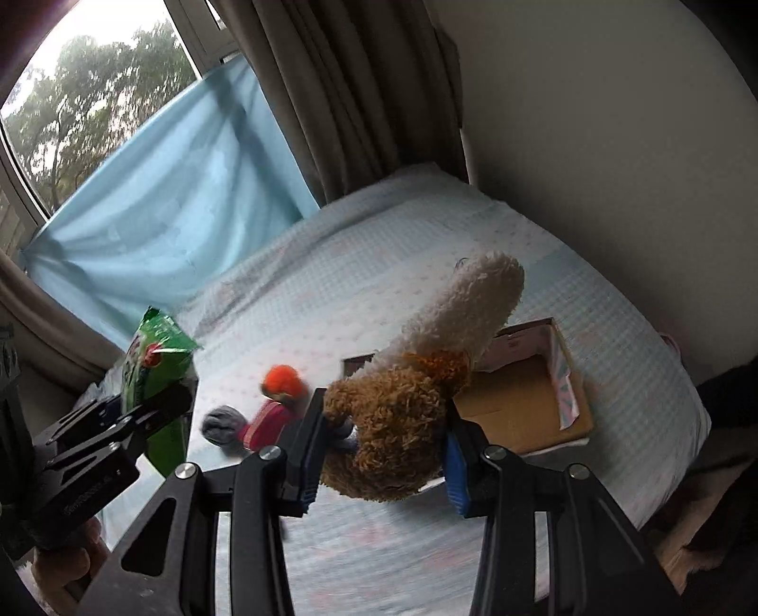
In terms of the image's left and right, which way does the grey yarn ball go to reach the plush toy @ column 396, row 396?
right
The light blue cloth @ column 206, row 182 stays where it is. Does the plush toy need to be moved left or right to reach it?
left
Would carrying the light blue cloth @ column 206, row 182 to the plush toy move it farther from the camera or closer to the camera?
closer
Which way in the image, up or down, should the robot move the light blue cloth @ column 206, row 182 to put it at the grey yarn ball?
down
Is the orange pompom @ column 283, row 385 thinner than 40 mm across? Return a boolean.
false
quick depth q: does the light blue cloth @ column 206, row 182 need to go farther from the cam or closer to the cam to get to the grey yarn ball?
closer
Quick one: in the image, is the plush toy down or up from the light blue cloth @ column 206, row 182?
down
